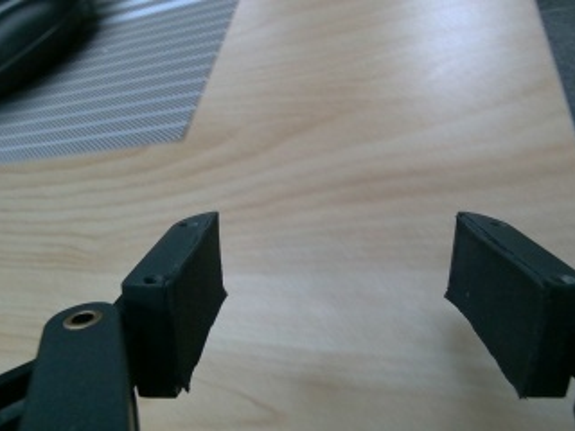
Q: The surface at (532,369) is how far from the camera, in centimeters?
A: 6.9 cm
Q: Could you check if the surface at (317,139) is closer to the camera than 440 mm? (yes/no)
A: yes
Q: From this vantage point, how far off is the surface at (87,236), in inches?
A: 7.9 in
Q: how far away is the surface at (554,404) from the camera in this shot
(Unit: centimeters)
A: 10.0 cm
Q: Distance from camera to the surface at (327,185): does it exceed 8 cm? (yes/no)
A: yes
